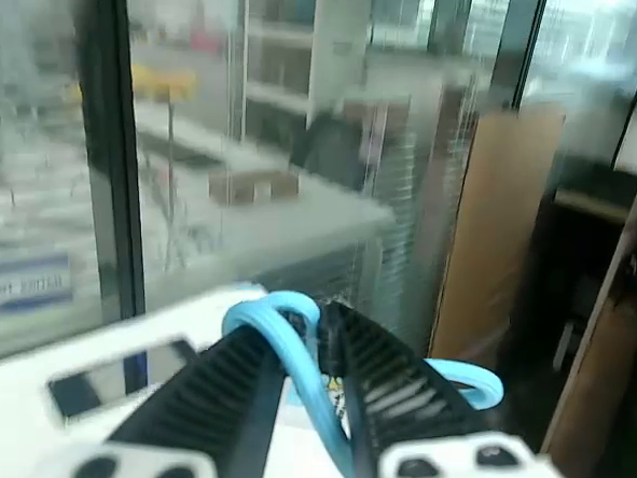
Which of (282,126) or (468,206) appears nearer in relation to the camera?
(282,126)

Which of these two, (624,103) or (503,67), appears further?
(624,103)

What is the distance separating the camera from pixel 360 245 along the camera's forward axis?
0.99 meters

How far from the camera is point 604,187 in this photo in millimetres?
1478

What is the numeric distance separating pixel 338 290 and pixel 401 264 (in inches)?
7.19

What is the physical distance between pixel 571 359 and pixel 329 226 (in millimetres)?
1292

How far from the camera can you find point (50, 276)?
0.62 m

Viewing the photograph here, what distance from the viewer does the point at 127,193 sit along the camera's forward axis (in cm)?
61.9

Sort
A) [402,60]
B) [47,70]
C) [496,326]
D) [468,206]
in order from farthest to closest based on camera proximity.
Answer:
1. [496,326]
2. [468,206]
3. [402,60]
4. [47,70]

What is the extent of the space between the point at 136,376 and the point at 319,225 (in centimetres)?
43.4

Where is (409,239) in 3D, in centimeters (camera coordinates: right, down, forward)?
(20.2, 0.1, 107.7)

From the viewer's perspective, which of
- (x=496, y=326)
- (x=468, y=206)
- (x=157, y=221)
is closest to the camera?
(x=157, y=221)

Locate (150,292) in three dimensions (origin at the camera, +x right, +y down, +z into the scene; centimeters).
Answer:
(-23.6, 7.5, 69.5)

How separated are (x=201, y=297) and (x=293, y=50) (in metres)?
0.39

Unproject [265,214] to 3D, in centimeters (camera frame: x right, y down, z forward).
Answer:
(-8.7, -4.0, 80.4)

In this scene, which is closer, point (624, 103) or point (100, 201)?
point (100, 201)

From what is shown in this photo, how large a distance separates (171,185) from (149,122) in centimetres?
9.3

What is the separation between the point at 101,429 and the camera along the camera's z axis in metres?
0.50

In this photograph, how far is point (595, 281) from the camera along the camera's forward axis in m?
1.60

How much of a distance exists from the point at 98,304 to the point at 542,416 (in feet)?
4.74

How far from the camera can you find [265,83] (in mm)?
696

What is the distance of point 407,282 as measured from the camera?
1134 mm

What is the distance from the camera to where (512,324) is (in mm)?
1537
